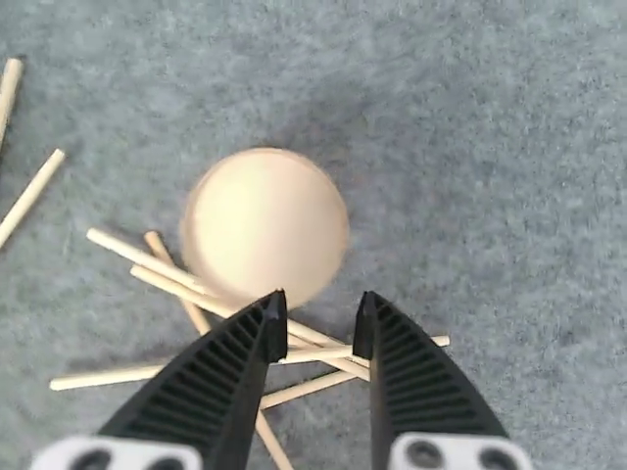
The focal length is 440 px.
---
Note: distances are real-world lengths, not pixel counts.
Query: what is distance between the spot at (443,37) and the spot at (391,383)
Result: 20.7 cm
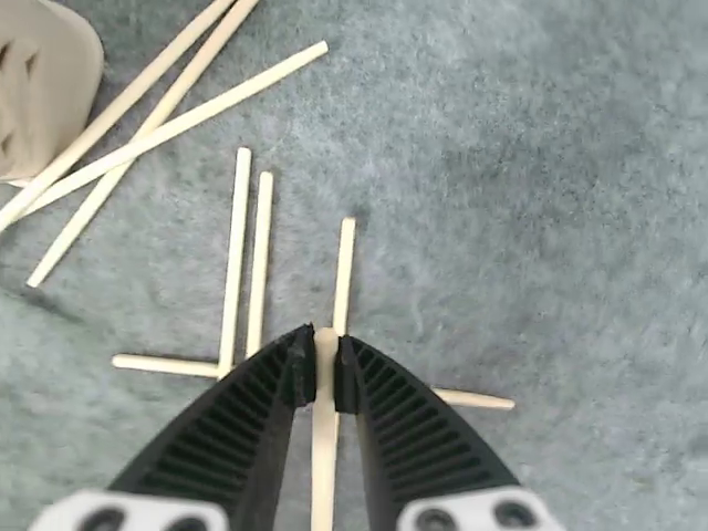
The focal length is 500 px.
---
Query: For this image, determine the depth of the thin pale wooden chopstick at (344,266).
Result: 23.2 cm
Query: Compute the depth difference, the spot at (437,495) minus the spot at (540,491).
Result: -18.8 cm
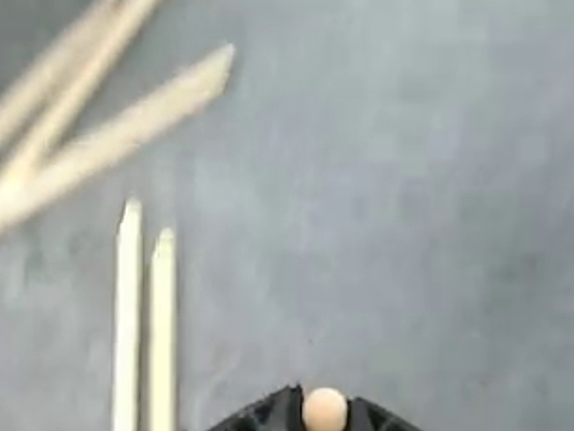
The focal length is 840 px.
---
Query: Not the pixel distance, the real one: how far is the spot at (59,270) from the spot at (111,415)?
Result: 4.7 cm
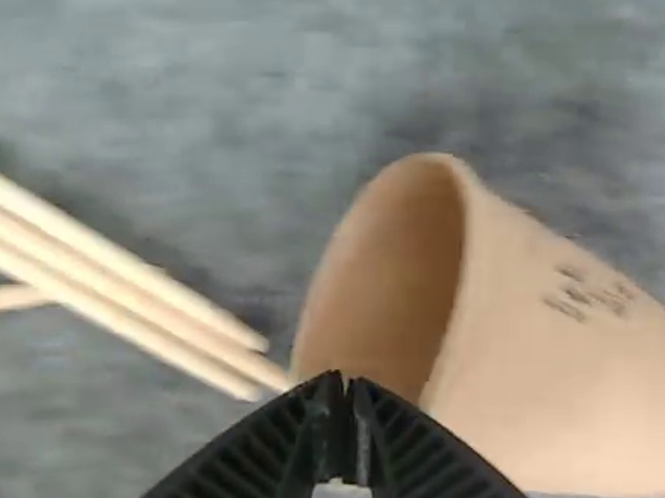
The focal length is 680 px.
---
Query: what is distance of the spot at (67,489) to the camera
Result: 18.0 cm
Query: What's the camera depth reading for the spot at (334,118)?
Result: 17.7 cm
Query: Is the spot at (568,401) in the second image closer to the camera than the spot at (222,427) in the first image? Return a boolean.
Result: false
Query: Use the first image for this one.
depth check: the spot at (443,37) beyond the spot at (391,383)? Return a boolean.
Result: true
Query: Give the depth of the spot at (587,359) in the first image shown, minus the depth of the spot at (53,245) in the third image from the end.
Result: 3.4 cm
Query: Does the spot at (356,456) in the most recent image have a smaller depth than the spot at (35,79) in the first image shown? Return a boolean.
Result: true
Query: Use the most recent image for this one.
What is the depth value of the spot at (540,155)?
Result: 18.8 cm
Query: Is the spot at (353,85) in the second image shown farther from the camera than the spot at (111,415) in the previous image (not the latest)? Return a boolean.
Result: false
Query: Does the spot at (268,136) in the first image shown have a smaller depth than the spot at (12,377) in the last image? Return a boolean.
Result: false
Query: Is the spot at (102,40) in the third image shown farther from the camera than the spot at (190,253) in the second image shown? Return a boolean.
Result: true
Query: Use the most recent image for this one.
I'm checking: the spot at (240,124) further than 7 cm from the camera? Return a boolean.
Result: true
